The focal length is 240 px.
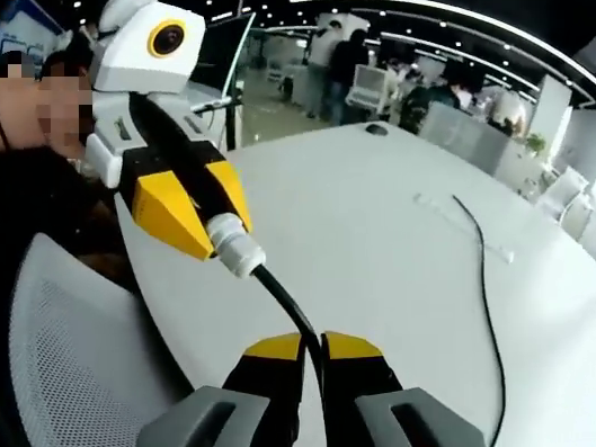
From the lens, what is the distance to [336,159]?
2.167ft

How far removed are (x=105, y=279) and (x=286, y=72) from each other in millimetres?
4644

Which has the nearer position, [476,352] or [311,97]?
[476,352]

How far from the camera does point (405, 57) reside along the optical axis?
251.2 centimetres

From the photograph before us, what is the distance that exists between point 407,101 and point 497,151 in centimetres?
171.0

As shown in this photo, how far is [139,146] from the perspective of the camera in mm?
92

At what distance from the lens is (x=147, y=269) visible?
1.014 feet

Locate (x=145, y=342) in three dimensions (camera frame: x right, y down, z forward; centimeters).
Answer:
(-19.6, 15.5, 23.2)

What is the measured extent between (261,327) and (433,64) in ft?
14.436

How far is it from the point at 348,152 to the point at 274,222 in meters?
0.412

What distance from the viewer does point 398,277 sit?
35.0 centimetres

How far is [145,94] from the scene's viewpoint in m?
0.116

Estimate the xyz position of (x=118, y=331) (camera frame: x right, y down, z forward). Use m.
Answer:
(-0.230, 0.140, 0.217)

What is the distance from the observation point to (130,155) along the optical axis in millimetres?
86

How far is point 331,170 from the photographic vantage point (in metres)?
0.601

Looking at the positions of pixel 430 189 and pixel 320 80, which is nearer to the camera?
pixel 430 189

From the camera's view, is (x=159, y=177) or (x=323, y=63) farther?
(x=323, y=63)
